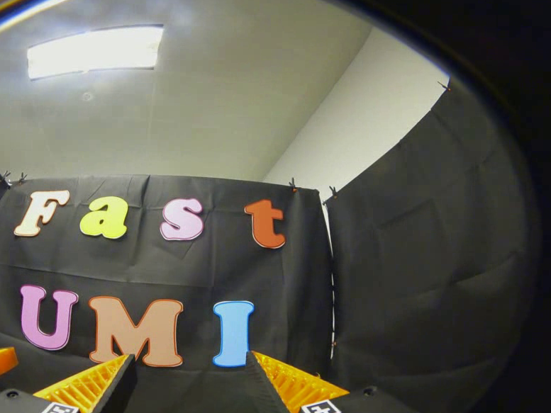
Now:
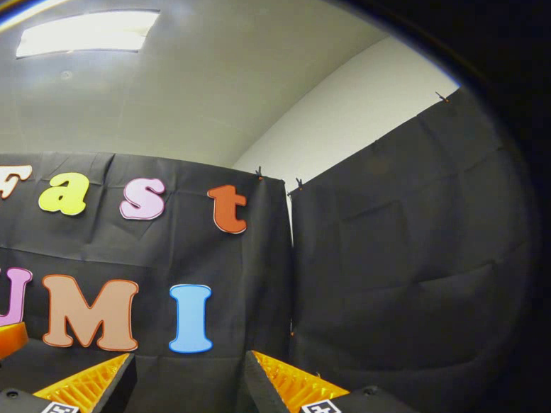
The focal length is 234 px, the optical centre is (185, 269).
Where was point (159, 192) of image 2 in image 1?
[197, 212]
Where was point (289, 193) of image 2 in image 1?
[324, 203]
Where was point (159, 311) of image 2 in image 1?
[203, 328]
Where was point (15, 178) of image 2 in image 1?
[54, 203]
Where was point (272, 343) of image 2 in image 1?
[314, 354]
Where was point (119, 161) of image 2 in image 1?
[155, 182]
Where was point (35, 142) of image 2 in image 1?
[70, 166]
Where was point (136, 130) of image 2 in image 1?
[167, 149]
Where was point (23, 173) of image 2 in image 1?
[61, 198]
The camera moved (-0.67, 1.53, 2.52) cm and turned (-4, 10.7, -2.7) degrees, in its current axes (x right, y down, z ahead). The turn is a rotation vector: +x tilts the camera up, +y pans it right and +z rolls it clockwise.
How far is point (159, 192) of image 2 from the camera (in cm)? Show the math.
Match in image 1: (197, 212)
Lens distortion: too large to triangulate
Depth by eye ≈ 97.4 cm
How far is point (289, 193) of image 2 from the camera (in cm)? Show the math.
Match in image 1: (324, 203)
Lens distortion: too large to triangulate
Depth by eye ≈ 127.3 cm
